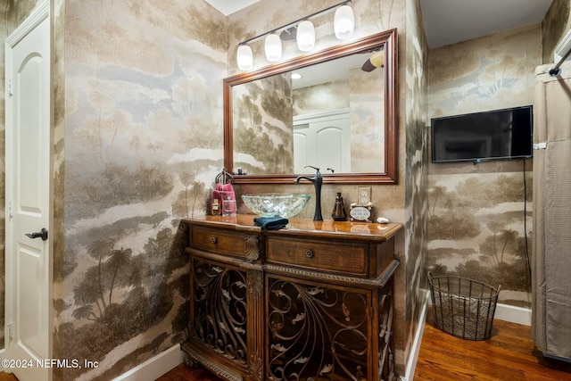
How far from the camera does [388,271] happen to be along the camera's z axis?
1.33 m

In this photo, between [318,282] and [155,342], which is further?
[155,342]

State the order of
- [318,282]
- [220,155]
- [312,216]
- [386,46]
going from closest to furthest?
[318,282]
[386,46]
[312,216]
[220,155]

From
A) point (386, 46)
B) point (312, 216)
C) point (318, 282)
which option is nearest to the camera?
point (318, 282)

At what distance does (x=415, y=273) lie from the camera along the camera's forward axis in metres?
1.86

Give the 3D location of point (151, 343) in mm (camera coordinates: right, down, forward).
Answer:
(-851, 967, 1685)

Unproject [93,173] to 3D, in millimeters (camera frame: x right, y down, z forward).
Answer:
(-1029, -91, 1423)

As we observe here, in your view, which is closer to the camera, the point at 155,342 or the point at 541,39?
the point at 155,342

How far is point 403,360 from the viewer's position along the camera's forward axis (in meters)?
1.50

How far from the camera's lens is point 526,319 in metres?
2.34

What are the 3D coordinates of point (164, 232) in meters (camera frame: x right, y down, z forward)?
(-0.81, 0.28, 1.77)

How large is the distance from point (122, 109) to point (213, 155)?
0.71 metres

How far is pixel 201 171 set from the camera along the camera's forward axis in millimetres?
2020

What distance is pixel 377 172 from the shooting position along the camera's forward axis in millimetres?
1588

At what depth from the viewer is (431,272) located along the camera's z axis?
2.71 metres

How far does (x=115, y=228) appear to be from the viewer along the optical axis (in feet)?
4.98

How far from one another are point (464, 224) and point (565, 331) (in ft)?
3.39

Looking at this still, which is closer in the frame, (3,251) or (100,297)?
(100,297)

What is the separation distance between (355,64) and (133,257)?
181cm

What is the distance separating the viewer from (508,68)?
7.88ft

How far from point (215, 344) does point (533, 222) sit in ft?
7.67

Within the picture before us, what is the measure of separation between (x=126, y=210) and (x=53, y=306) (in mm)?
583

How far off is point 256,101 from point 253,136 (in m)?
0.28
